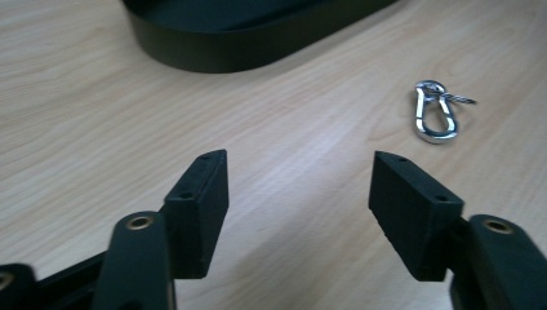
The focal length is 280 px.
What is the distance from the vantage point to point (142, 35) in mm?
197

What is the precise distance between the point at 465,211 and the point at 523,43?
18.8 cm

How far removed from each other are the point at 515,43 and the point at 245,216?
264 mm

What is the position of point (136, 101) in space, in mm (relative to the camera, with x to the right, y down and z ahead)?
(-90, -35, 182)

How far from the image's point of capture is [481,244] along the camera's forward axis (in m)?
0.06

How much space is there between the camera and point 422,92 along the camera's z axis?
18.0 cm

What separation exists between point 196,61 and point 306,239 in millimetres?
139

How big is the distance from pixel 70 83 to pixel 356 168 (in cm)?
19.7

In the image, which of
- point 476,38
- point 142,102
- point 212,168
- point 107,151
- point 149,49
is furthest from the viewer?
point 476,38

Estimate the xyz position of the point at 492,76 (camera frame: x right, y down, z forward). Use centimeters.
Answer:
(16.0, -5.8, 20.4)

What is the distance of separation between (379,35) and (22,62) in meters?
0.28

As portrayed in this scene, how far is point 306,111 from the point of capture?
17.9cm

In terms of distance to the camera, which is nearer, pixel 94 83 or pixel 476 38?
pixel 94 83

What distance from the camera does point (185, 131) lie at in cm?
16.8

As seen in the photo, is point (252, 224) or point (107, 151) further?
point (107, 151)

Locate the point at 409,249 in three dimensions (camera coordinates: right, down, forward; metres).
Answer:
(0.037, 0.026, 0.077)

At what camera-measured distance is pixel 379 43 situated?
228 millimetres

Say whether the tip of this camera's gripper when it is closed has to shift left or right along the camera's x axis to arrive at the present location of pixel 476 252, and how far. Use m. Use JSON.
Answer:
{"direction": "right", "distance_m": 0.034}

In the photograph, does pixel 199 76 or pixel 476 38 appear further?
pixel 476 38

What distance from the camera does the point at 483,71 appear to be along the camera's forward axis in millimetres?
207

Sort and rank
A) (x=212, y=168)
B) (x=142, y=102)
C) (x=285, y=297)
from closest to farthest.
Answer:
(x=212, y=168), (x=285, y=297), (x=142, y=102)

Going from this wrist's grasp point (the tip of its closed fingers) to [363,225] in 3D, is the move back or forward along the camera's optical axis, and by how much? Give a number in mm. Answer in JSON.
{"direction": "forward", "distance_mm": 21}

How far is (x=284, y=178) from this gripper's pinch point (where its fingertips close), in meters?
0.04

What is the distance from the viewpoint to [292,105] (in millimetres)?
182

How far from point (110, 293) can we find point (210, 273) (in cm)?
8.0

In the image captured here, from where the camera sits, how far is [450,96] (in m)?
0.18

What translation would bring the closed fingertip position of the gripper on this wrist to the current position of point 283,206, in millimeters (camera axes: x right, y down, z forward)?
(-5, 18, 26)
